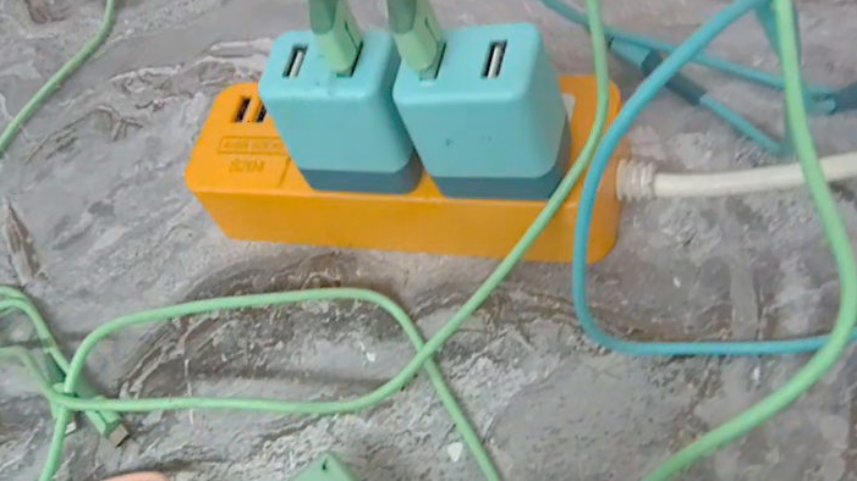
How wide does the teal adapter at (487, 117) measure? 45 millimeters
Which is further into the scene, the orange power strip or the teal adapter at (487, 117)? the orange power strip
